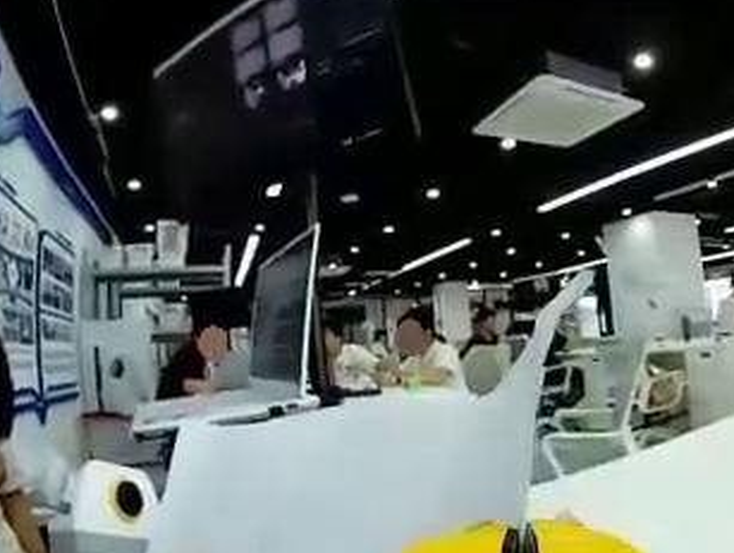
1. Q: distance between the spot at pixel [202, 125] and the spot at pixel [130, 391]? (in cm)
362.9 cm
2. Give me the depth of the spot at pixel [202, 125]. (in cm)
94.1 cm
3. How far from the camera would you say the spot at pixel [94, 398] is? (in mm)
3876 mm
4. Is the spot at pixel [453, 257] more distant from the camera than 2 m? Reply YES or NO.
YES
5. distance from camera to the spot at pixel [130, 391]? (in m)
3.895 m
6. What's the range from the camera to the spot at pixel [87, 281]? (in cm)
434.3 cm
